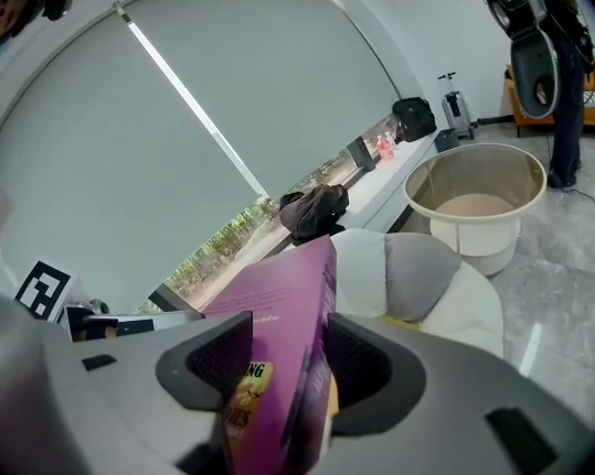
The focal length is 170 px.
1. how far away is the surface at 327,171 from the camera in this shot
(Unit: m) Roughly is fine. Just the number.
1.23
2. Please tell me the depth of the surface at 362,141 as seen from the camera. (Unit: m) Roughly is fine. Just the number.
1.09
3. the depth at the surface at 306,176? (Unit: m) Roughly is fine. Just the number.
0.92
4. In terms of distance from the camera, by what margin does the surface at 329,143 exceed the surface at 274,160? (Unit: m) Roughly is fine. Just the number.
0.12
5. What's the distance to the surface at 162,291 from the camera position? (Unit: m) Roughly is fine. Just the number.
0.76
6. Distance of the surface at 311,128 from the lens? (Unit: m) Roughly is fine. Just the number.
0.88
